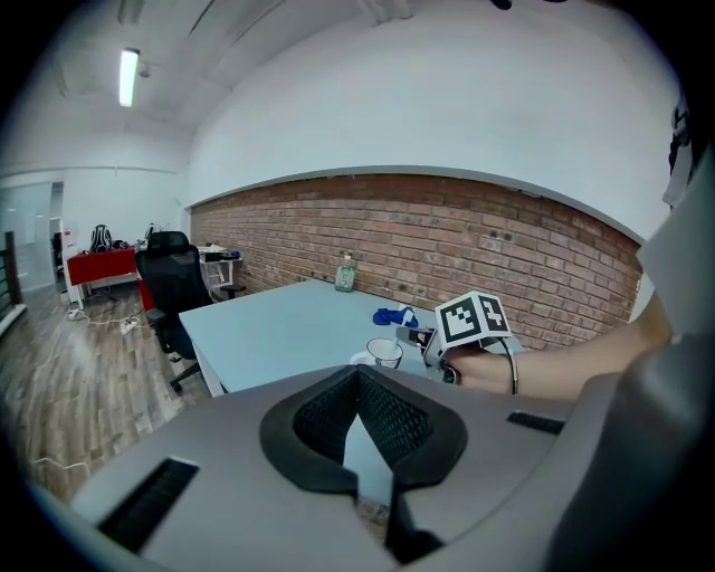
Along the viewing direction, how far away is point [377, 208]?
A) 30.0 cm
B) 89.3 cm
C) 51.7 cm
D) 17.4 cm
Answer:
B) 89.3 cm
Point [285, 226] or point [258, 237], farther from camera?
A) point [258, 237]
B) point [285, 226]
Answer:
A) point [258, 237]
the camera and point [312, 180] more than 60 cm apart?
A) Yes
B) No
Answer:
A) Yes
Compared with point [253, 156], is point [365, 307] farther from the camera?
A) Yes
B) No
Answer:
B) No
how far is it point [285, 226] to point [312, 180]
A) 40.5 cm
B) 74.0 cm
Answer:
A) 40.5 cm
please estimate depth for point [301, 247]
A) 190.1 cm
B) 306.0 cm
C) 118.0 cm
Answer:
C) 118.0 cm
